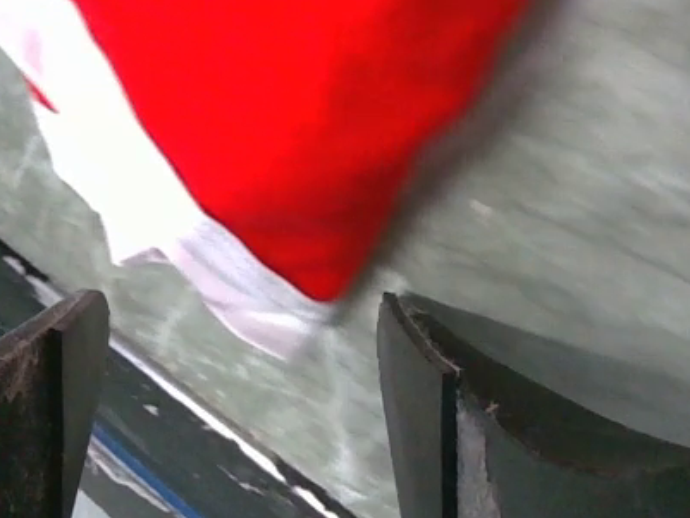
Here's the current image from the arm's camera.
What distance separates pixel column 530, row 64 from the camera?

11.1 centimetres

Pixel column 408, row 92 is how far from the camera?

10.6 centimetres

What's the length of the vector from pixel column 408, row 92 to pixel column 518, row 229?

3.4 centimetres

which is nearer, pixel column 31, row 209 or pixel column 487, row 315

Pixel column 487, row 315

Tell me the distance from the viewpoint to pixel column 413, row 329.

11.9 centimetres

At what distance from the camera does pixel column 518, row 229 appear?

12.8 centimetres

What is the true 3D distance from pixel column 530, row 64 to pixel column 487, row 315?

4.9 centimetres

